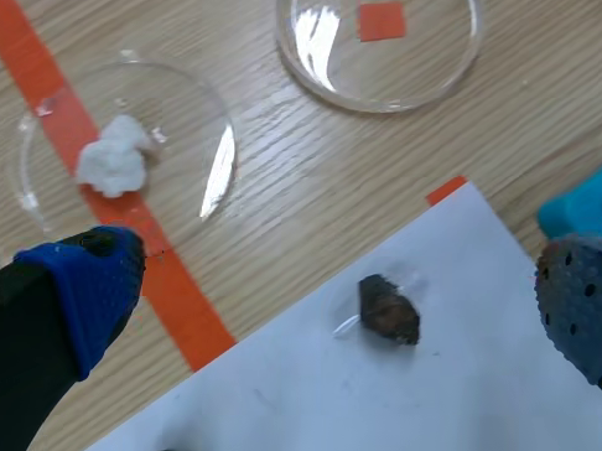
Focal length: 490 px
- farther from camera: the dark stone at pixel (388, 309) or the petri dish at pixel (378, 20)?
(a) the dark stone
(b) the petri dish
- (b)
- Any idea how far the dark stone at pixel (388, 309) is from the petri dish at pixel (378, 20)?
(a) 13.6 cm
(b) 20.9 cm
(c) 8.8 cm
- (a)
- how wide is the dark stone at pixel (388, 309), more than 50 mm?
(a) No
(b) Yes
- (a)
